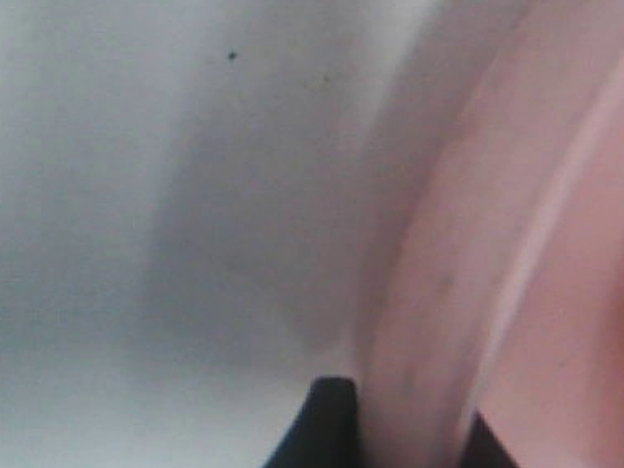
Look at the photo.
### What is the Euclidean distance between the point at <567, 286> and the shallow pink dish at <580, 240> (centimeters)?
Approximately 0.8 cm.

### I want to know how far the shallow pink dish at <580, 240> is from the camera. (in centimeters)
12.8 cm, roughly.

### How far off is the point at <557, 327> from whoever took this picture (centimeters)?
Approximately 13.3 cm.

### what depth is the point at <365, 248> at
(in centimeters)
12.8 cm or so.

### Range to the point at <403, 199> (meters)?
Maybe 0.128 m.

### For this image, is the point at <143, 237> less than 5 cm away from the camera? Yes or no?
no

